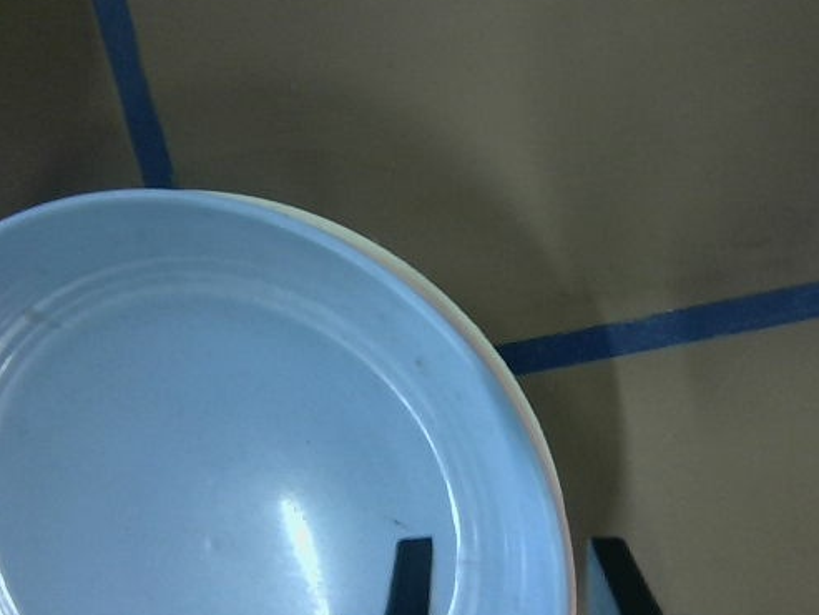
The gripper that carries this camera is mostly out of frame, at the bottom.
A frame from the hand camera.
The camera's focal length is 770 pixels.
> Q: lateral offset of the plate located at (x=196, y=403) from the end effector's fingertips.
Left: 87 mm.
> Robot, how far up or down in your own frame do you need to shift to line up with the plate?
Up: 22 mm.
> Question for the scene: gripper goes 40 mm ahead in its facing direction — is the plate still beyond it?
Yes.
